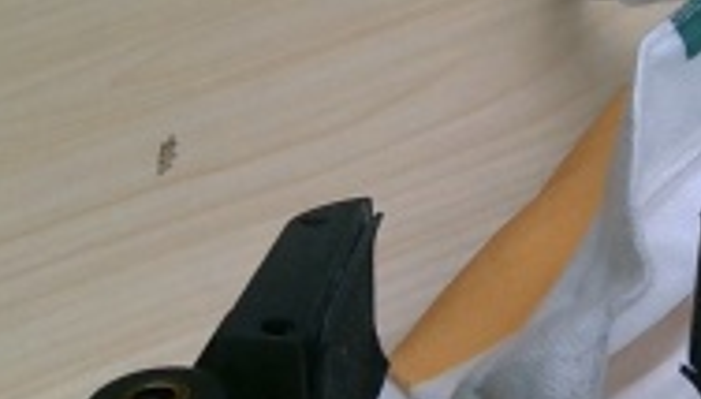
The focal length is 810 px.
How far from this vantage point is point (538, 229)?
0.21m

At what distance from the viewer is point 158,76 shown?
0.970 ft

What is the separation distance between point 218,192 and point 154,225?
0.070 feet

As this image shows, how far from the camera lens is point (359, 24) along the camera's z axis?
0.30 m

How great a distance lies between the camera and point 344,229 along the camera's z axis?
10.7 cm

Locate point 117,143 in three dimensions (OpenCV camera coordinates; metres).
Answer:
(-0.074, -0.017, 0.280)

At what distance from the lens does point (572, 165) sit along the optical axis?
0.761ft

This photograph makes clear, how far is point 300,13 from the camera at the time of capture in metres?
0.31

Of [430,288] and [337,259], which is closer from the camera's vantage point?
[337,259]

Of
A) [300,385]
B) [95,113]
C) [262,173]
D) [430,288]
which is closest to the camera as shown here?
[300,385]

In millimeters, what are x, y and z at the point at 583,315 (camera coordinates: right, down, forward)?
(34, 17, 113)

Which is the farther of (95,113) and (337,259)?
(95,113)

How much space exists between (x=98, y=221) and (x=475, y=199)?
0.12m

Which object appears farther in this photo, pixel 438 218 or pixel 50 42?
pixel 50 42

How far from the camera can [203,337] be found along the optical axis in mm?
233

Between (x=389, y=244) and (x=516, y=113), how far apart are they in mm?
64

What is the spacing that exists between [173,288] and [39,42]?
12.1 cm

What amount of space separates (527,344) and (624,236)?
0.02m

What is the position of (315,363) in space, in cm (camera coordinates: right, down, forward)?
(-0.3, 1.7, 8.2)

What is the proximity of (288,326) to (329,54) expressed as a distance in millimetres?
217

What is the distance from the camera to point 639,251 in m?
0.10

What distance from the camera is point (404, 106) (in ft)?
0.90

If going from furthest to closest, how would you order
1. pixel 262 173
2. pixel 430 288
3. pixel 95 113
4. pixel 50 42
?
pixel 50 42, pixel 95 113, pixel 262 173, pixel 430 288
